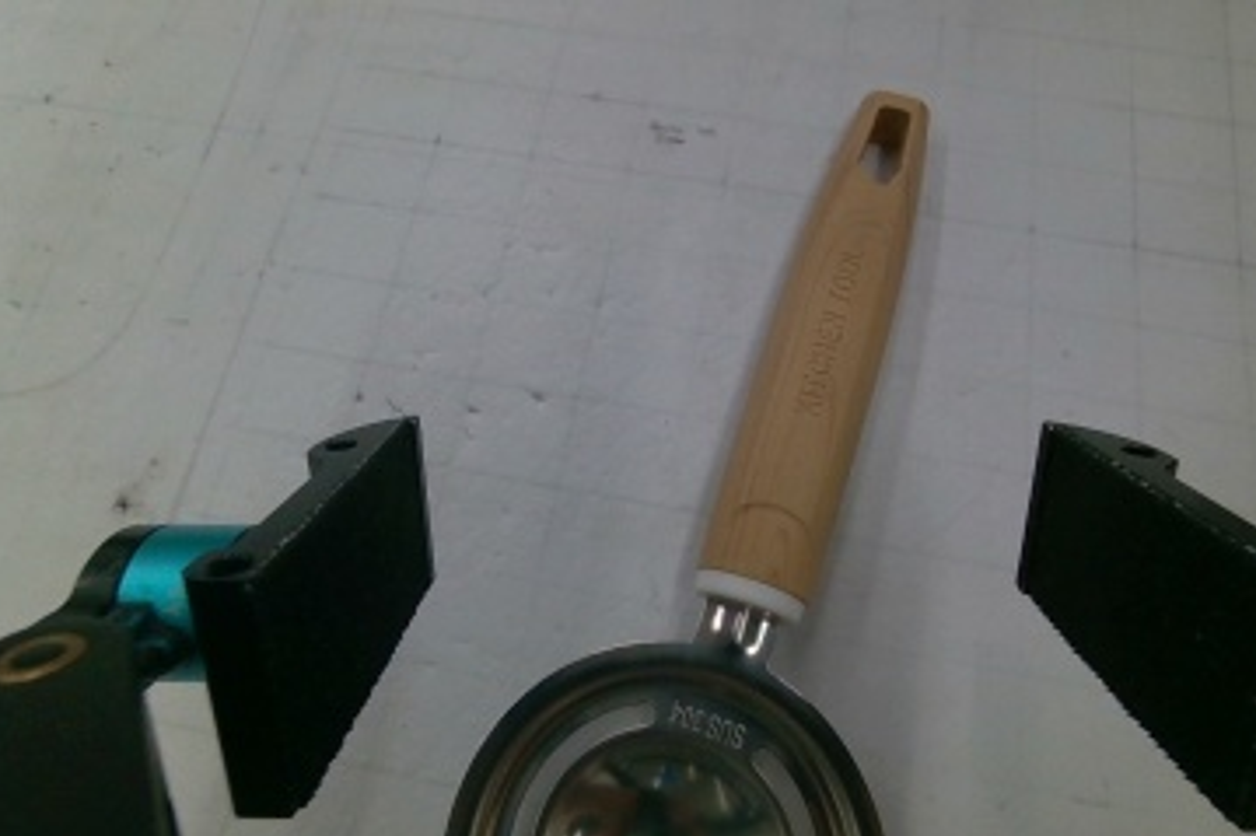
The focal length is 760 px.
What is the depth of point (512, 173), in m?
0.18
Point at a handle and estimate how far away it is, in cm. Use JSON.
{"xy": [795, 438], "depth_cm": 14.1}
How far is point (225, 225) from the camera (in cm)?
17.8
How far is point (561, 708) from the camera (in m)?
0.13
